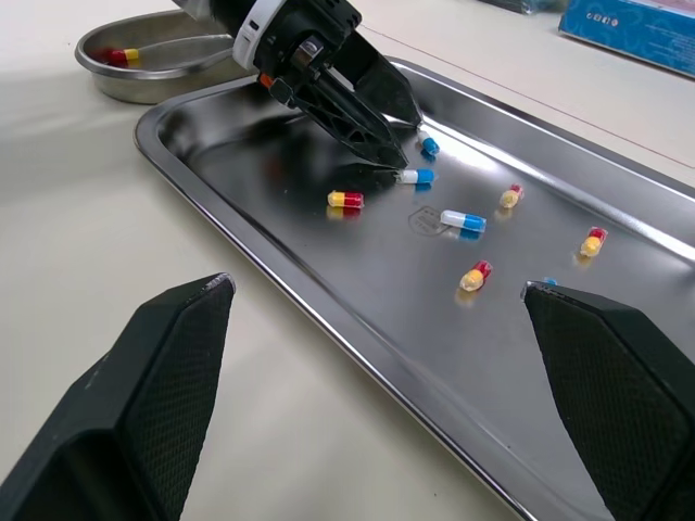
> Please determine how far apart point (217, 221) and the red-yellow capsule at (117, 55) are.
Somewhere around 9.2 inches.
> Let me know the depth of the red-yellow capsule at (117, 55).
That's 12.5 inches.
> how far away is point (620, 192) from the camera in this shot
Looks like 9.6 inches.
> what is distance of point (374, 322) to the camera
About 6.8 inches from the camera.
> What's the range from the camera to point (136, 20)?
The camera is 13.1 inches from point (136, 20).
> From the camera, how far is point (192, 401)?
2.9 inches from the camera.
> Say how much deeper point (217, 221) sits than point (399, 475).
1.8 inches, approximately.
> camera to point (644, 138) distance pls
It's roughly 12.5 inches from the lens.
